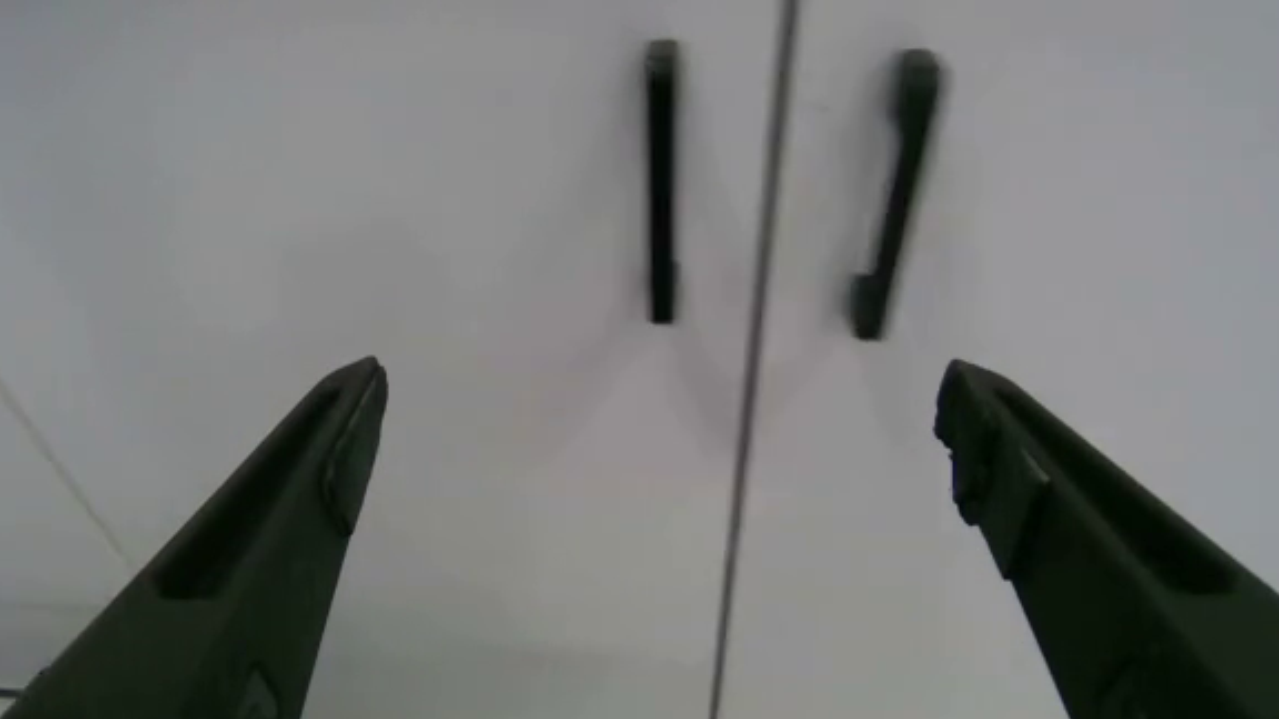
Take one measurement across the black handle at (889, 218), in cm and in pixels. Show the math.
Physical size ≈ 9.7 cm
Edges: (867, 337), (923, 49)
Apparent size = √((923 − 867)² + (337 − 49)²) = 293 px
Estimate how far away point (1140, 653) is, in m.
0.076
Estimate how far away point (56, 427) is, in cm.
39.9
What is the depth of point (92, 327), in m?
0.348
